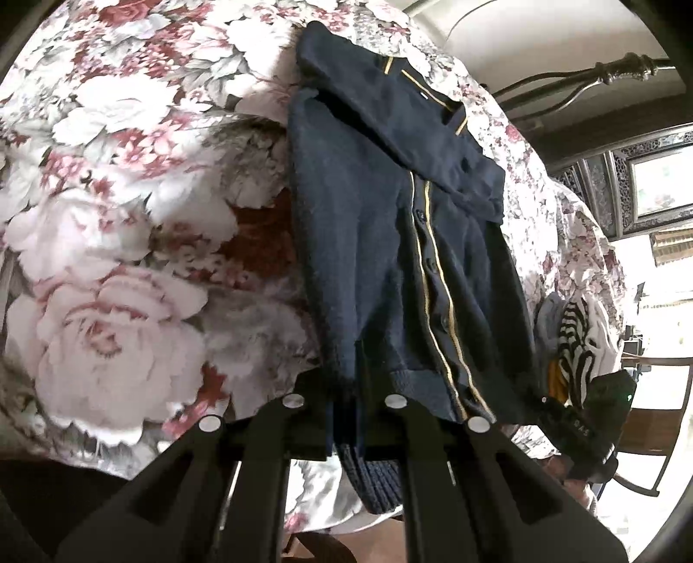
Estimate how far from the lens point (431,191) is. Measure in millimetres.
259 millimetres.

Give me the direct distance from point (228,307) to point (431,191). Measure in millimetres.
229 millimetres.

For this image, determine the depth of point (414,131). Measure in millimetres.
246 millimetres.

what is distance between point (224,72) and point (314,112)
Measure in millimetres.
99 millimetres.

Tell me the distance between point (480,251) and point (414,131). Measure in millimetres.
164 millimetres.

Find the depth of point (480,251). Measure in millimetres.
298 millimetres.

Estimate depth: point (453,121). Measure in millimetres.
304 millimetres.

